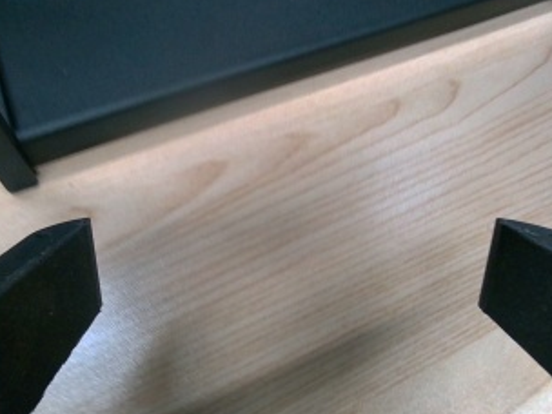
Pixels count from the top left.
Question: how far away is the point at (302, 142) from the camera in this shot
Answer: ~19.0 centimeters

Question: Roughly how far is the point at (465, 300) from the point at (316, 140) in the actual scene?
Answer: ~9.5 centimeters

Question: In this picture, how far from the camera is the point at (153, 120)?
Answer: ~18.2 centimeters

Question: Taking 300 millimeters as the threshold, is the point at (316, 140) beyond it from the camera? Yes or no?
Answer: no

